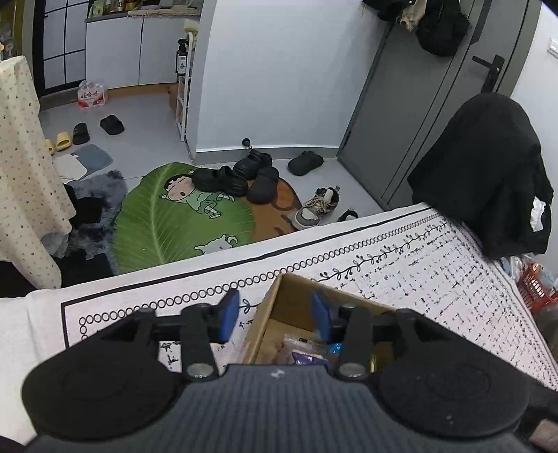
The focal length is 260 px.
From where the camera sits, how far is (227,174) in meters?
1.100

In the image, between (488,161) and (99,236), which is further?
(99,236)

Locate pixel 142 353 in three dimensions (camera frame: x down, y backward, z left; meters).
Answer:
(0.034, -0.061, 0.038)

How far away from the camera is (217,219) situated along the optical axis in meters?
1.008

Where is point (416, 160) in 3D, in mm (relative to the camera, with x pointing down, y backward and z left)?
(-355, -1110, -692)

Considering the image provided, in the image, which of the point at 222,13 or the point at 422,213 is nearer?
the point at 422,213

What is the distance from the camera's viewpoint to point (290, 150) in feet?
4.684

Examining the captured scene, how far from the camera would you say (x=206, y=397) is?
0.049 m

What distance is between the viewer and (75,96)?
1.525 m

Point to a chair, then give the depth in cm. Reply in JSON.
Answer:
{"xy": [488, 174], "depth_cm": 42.3}

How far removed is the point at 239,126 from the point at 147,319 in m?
1.256

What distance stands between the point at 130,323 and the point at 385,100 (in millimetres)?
1486

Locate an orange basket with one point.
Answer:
(535, 289)

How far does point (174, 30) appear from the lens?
4.907 ft

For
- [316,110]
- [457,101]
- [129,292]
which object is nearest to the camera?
[129,292]

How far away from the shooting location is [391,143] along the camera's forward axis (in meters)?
1.226

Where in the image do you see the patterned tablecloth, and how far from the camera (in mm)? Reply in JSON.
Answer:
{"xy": [436, 265], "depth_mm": 428}

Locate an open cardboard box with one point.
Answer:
(269,307)

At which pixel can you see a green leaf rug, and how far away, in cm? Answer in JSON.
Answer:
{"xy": [174, 223], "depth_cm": 94.3}

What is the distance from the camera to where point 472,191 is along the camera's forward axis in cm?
46.5

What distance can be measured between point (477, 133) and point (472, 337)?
1.531 ft

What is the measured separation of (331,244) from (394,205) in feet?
3.441
